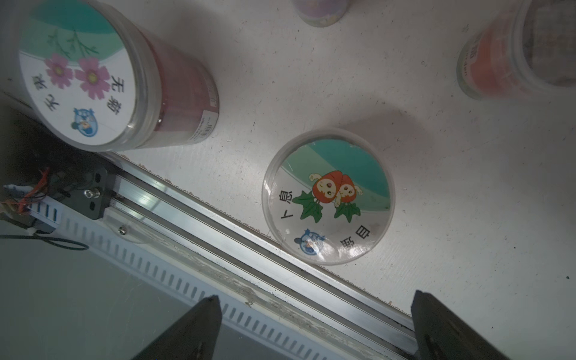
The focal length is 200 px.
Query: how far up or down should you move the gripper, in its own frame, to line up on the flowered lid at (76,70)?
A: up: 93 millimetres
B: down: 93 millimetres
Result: A
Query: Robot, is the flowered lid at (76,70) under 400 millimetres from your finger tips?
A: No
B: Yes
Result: B
